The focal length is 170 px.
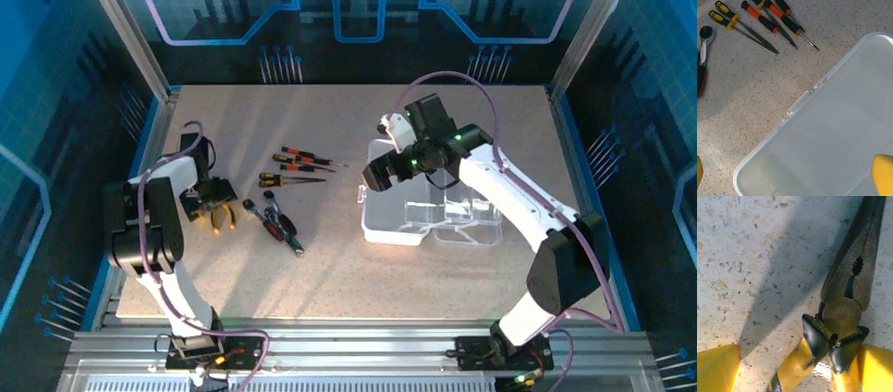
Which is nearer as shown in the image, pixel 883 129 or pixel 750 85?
pixel 883 129

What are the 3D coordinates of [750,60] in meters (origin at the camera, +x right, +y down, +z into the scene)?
(-0.083, -0.070, 0.313)

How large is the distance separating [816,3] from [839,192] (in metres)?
0.32

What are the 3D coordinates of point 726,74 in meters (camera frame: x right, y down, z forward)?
(-0.129, -0.045, 0.315)

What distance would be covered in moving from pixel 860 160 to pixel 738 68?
0.836 ft

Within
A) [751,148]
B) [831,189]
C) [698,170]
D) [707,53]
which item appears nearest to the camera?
[698,170]

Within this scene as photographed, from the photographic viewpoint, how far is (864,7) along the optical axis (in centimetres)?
29.9

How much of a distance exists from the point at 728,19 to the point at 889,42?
0.952 feet

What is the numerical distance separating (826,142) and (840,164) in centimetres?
3.7

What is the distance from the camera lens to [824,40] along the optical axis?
0.30 m

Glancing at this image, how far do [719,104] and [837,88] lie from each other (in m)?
0.21

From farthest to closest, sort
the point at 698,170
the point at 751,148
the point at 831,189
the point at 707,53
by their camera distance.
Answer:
the point at 707,53, the point at 751,148, the point at 831,189, the point at 698,170

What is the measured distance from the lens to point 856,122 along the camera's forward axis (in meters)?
0.26

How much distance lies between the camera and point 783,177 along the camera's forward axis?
26.3 cm

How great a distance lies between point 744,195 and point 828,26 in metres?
0.29

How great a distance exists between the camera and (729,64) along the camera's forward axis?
318mm

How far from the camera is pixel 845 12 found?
0.30 meters

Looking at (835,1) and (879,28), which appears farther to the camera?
(835,1)

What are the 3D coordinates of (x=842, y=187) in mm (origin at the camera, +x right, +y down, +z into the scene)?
(68, 130, 250)

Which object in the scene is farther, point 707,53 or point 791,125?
point 707,53

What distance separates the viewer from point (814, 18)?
0.31 meters

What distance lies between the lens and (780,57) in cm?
30.5

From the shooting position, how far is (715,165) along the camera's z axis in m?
0.28
